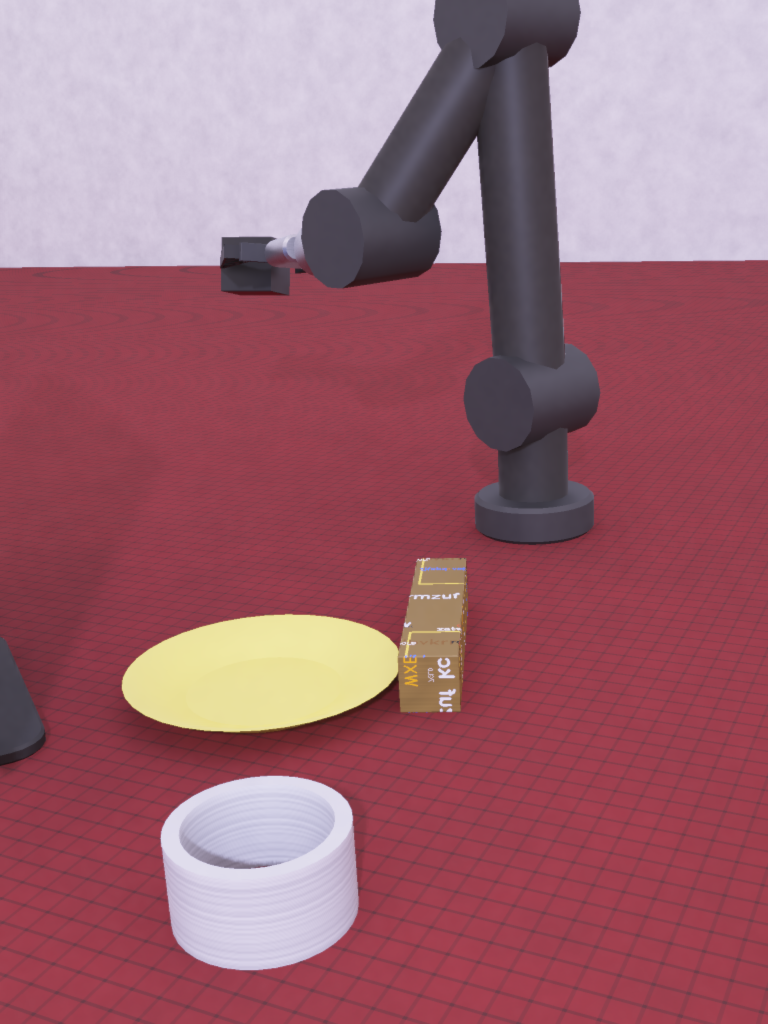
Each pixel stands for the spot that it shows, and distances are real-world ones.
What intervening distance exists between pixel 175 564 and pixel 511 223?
1.422 feet

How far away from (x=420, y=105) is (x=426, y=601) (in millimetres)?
447

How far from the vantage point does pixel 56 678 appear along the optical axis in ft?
2.899

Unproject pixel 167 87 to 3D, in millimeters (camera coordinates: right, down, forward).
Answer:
(-723, -1418, 4022)

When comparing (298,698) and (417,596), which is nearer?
(298,698)

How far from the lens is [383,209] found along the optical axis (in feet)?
3.450

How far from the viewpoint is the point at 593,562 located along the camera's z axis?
105.9 centimetres

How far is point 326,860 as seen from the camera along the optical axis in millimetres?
557

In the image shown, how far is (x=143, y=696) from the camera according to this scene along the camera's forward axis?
0.806 metres

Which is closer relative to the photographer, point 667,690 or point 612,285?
point 667,690

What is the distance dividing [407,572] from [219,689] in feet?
0.880

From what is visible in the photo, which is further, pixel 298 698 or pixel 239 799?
pixel 298 698

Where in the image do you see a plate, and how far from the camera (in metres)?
(261, 673), 0.862 metres

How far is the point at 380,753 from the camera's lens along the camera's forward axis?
0.747m

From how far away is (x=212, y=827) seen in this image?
617mm

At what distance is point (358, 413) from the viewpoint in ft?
5.595

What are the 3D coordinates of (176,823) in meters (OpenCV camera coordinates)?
(-0.102, 0.153, 0.591)

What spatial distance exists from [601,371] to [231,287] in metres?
0.740
